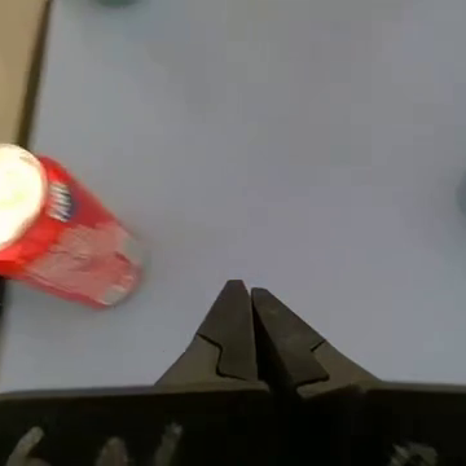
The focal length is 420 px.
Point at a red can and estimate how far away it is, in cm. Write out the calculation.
Pixel: (34, 231)
Edge pixels: (23, 278), (65, 170)
Size in pixels = sqrt((65 - 23)**2 + (278 - 170)**2) = 116 px
Actual size ~ 5.8 cm
Distance = focal length * actual size / size in pixels = 420 * 5.8 / 116 = 21.0 cm
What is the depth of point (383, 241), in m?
0.274
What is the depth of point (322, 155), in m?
0.306
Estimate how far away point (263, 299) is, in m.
0.095
